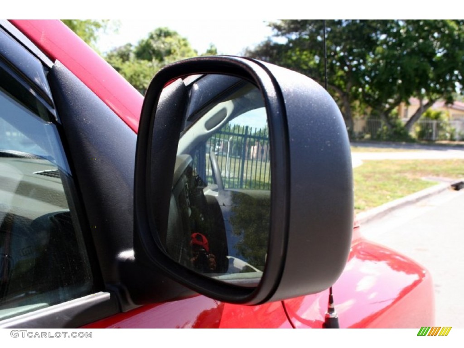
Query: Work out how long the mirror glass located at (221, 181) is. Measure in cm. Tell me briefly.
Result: close to 21.5 centimetres
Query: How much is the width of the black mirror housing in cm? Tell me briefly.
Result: 21.7 centimetres or so.
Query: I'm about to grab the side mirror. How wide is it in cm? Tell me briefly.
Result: It measures about 22.8 centimetres.
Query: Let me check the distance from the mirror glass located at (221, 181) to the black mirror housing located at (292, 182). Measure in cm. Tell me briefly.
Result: I get 16.8 centimetres.
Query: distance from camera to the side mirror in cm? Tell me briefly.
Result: The side mirror sits about 74.5 centimetres away.
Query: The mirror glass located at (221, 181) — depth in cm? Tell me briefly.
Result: Roughly 77.0 centimetres from the viewpoint.
